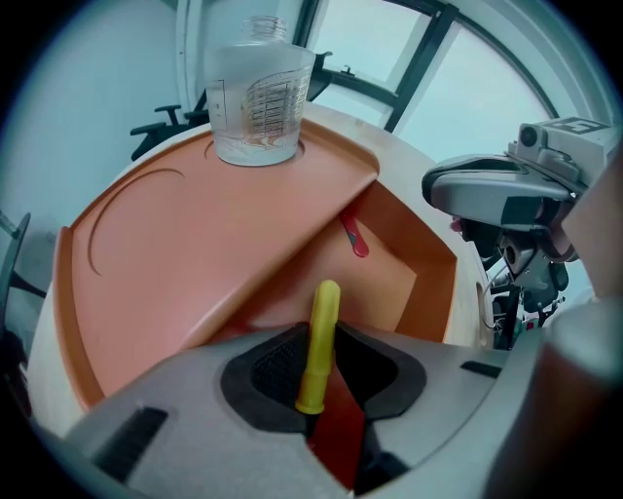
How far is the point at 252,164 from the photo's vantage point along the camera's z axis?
0.283 ft

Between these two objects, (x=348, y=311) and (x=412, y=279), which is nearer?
(x=348, y=311)

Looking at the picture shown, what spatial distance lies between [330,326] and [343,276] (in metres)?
0.051

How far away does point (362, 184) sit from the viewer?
10.7cm

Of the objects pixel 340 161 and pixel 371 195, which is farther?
pixel 371 195

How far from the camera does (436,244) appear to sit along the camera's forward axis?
12.5cm

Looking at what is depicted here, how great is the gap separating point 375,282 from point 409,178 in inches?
12.56

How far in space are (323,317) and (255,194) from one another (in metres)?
0.093

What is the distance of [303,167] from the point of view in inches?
3.94

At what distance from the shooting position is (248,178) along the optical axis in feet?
0.271

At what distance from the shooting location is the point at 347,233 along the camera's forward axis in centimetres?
16.1

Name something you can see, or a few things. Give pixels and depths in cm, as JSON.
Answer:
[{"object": "orange container", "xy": [195, 244], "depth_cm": 5.7}, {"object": "slim yellow screwdriver", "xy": [322, 312], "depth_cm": 10.2}]

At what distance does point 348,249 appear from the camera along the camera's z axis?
0.151m

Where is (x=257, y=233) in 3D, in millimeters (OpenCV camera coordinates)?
(-28, -8, 67)

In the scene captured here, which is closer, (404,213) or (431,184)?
(431,184)

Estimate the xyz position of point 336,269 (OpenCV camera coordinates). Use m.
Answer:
(0.019, 0.019, 0.139)

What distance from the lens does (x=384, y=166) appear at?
0.305 metres

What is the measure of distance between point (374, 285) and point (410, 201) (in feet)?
0.712
